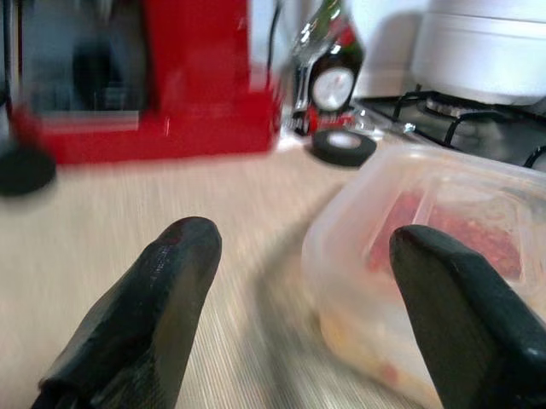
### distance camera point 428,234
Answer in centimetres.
8.7 cm

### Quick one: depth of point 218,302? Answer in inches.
7.7 in

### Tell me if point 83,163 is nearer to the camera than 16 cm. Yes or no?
No

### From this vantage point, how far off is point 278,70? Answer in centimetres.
46.3 cm

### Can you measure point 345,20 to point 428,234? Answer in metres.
0.444 m

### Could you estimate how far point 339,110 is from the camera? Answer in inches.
19.3 in

